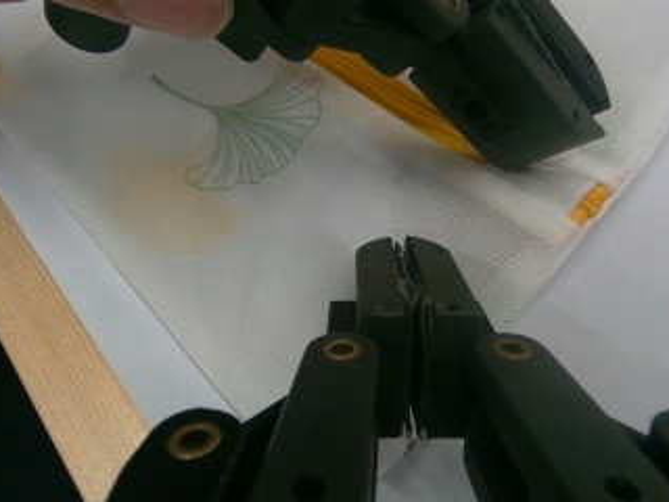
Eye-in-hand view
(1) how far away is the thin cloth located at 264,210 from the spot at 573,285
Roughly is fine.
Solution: ~8 cm
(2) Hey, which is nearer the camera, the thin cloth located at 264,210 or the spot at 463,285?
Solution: The spot at 463,285
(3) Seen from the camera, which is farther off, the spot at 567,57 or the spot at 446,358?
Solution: The spot at 567,57
